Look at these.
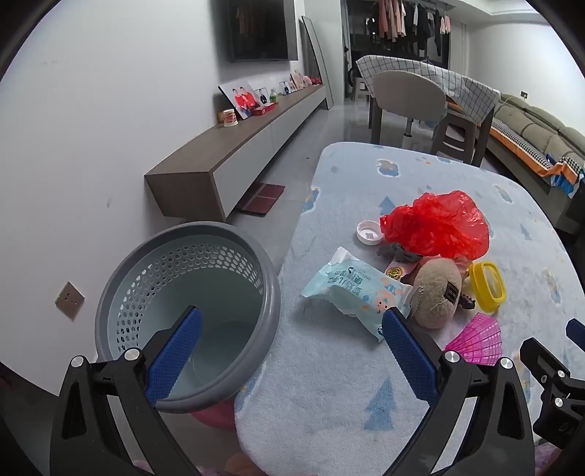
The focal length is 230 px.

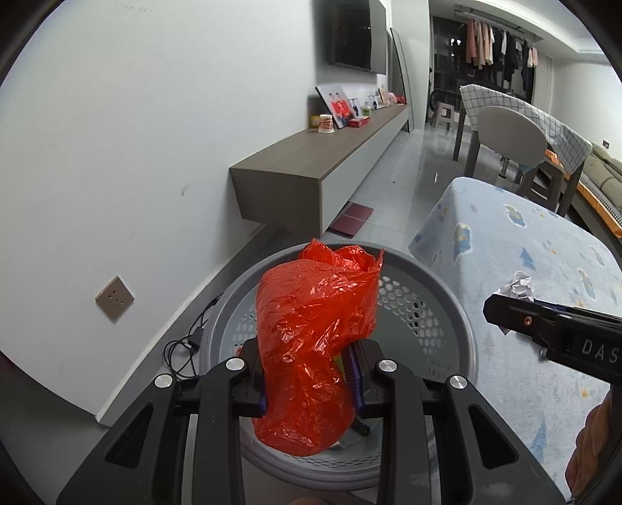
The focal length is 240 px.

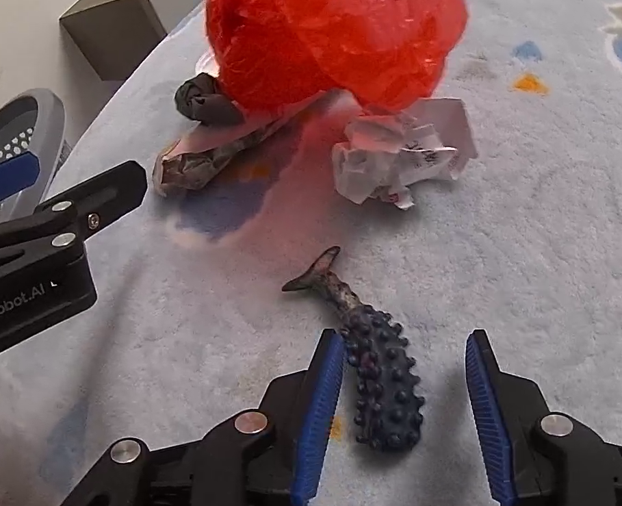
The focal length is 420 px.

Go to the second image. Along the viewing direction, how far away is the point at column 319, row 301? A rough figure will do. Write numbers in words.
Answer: nine centimetres
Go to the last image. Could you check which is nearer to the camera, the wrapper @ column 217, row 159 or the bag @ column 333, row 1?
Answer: the bag
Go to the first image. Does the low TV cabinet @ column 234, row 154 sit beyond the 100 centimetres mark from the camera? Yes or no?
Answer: no
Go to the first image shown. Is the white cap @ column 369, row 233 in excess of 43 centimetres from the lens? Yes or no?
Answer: no
